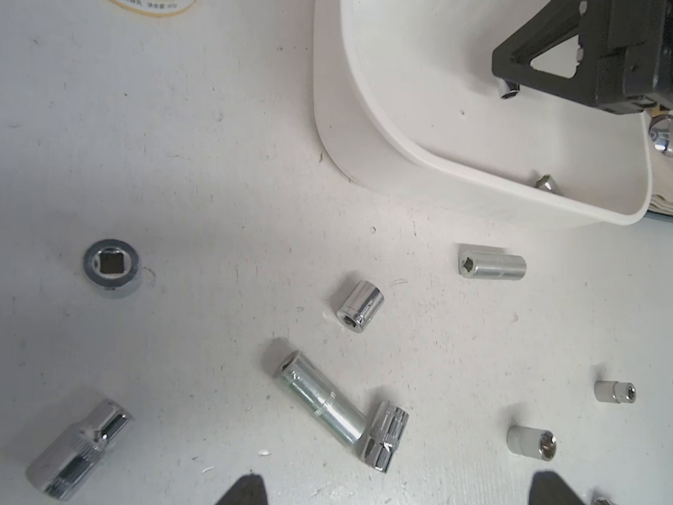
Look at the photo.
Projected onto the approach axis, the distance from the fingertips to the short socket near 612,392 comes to 16.4 centimeters.
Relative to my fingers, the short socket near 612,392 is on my right.
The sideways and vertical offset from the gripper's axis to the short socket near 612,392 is 18.8 centimeters right and 13.9 centimeters down.
